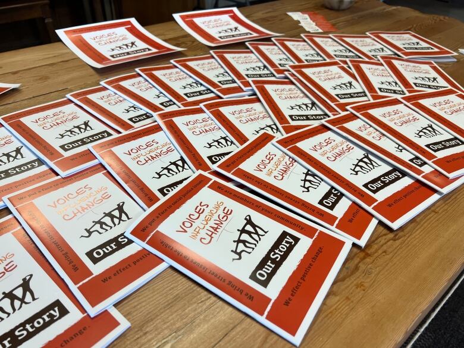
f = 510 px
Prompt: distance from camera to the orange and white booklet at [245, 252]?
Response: 19.6 inches.

